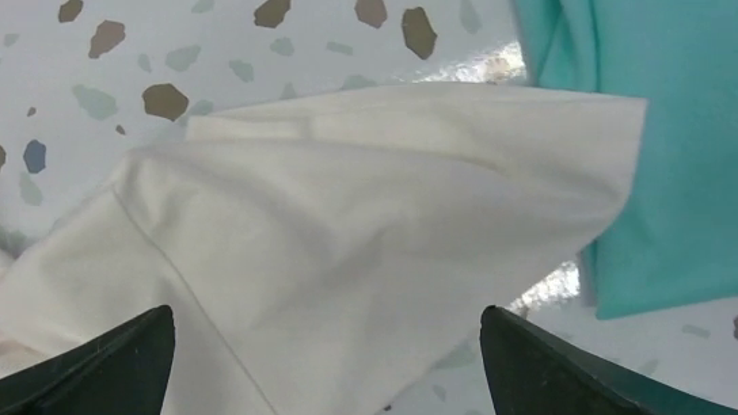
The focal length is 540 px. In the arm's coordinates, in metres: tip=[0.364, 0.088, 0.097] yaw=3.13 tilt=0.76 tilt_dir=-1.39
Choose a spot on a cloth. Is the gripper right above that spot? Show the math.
Cloth: at (327, 242)
Where the gripper would land: (364, 273)
Gap right in the picture ≈ -0.015 m
Gap up in the picture ≈ 0.014 m
Picture right, in the arm's axes = (cos(yaw), sin(yaw)) = (cos(3.13), sin(3.13)) = (-1.000, 0.012)
Picture up, in the arm's axes = (-sin(yaw), cos(yaw)) = (-0.012, -1.000)
Move = gap right × picture right + gap up × picture up = -0.015 × (-1.000, 0.012) + 0.014 × (-0.012, -1.000) = (0.015, -0.014) m
Goal = tip + move = (0.364, 0.088) + (0.015, -0.014) = (0.379, 0.074) m
Distance to move = √(0.015² + (-0.014)²) = 0.021 m
Lined up (within 0.02 m)? 0.021 ≥ 0.02, so no
